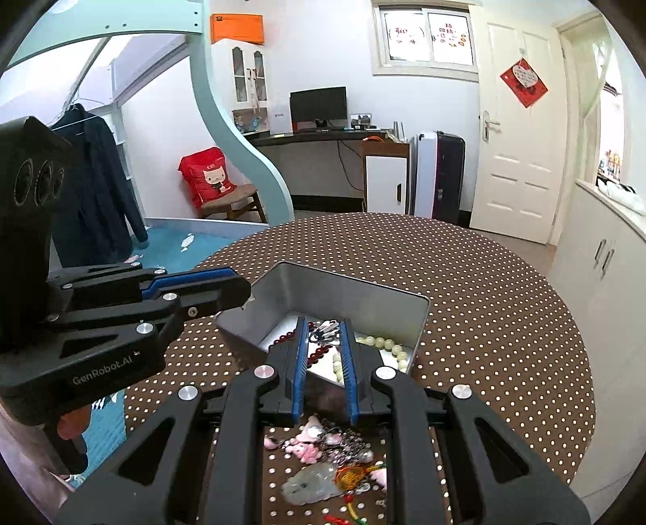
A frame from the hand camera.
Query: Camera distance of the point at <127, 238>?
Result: Roughly 105 centimeters from the viewpoint.
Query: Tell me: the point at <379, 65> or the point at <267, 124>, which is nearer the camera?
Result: Pretty sure it's the point at <379, 65>.
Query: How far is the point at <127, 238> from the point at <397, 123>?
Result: About 206 centimeters apart.
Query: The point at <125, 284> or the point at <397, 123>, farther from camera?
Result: Looks like the point at <397, 123>.
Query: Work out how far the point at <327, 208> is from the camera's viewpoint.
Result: It's about 245 centimeters away.
